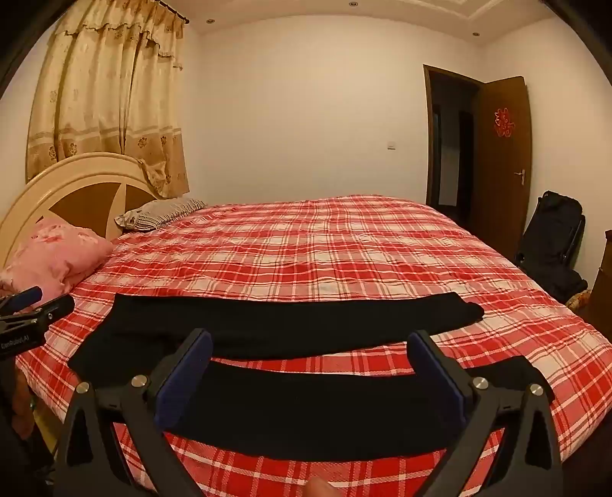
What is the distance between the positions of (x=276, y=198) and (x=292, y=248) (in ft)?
5.680

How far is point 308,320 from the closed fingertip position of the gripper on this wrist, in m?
0.323

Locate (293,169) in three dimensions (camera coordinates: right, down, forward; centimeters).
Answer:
(-14.0, -94.7, 226.1)

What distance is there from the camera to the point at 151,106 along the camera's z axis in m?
1.209

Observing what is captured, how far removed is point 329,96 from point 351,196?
4.061 ft

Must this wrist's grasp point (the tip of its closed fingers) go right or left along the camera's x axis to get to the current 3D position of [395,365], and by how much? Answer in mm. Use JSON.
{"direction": "right", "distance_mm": 134}

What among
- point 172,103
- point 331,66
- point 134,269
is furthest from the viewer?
point 331,66

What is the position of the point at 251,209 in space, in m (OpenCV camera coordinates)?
(-0.345, -0.333, 1.402)

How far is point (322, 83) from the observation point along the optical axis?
187.0 cm

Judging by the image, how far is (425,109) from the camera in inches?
75.41

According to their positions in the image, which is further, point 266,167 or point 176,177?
point 266,167

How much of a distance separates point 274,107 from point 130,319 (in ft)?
7.615

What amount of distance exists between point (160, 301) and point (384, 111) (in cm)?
251.3

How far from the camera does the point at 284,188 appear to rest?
2.341m

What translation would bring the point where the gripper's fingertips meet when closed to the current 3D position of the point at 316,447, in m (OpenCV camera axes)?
(0.009, 0.181, 0.084)

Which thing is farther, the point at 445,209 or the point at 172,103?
the point at 445,209

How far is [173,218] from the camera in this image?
50.52 inches

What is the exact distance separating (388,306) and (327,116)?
2211 mm

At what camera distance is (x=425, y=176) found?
2243mm

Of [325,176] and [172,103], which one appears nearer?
[172,103]

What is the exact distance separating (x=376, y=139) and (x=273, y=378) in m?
2.429

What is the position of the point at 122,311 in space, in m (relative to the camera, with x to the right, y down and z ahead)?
(-0.452, 0.117, 0.434)

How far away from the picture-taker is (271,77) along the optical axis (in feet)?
6.039

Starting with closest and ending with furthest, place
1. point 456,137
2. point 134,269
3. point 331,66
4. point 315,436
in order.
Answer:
point 315,436, point 134,269, point 331,66, point 456,137

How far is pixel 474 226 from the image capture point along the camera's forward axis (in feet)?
8.120

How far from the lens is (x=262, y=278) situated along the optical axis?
620 millimetres

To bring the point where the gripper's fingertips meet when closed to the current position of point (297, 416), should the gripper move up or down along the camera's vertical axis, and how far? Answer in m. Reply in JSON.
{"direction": "down", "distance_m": 0.159}
